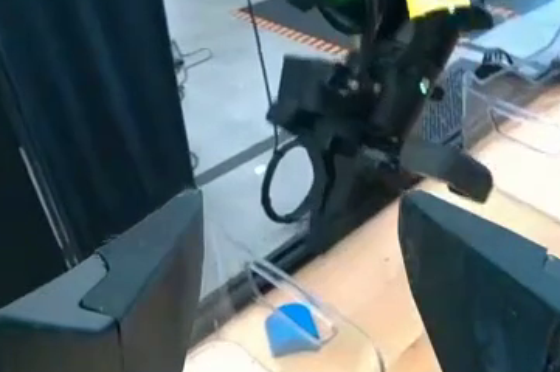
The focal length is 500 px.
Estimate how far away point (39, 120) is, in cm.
127.6
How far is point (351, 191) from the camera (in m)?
0.350
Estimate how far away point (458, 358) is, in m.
0.081
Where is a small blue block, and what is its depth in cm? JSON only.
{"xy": [290, 327], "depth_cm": 39.8}
